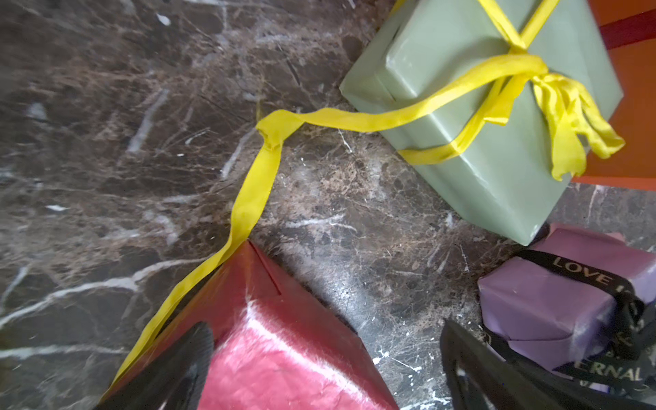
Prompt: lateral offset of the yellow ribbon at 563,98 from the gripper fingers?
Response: 14.5 centimeters right

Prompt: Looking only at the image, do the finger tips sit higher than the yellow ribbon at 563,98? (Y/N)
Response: N

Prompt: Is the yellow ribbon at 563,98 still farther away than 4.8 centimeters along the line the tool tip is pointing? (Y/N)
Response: Y

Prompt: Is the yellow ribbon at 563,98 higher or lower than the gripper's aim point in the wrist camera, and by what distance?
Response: 7.9 centimeters up

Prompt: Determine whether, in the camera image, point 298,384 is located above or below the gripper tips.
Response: below

